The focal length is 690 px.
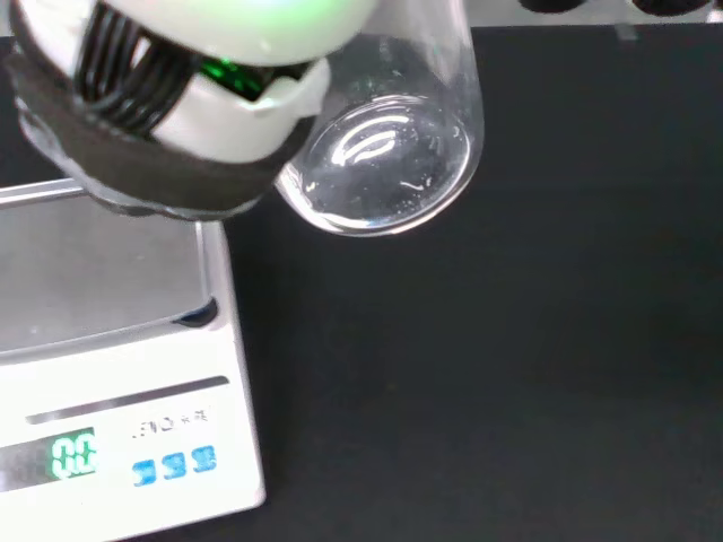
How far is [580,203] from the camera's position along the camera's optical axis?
23.11 inches

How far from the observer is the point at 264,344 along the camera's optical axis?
48.7cm

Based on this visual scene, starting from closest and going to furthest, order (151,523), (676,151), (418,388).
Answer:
(151,523)
(418,388)
(676,151)

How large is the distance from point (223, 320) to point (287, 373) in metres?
0.068

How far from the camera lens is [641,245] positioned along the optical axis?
0.548m

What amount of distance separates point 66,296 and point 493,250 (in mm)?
313

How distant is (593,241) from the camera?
21.82 inches

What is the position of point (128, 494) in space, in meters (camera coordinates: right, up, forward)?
(-0.130, -0.122, 0.383)

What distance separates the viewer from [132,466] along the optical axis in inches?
15.26

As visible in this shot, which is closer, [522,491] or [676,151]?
[522,491]

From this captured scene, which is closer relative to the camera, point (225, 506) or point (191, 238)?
point (225, 506)

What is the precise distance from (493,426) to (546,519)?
0.213ft

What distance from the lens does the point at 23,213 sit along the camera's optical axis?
48.8cm

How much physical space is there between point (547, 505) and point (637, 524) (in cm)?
4.9

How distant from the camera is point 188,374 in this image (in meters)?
0.408

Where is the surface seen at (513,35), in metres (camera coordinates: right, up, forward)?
(0.173, 0.277, 0.811)

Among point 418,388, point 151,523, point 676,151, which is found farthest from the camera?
point 676,151

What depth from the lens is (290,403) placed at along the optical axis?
45.1 centimetres

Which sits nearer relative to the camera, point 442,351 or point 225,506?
point 225,506

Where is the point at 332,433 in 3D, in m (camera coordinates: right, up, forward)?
(-0.020, -0.101, 0.434)

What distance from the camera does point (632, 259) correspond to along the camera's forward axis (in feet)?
1.765

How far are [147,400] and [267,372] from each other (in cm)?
9.1

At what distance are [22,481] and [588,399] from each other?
33.8 cm
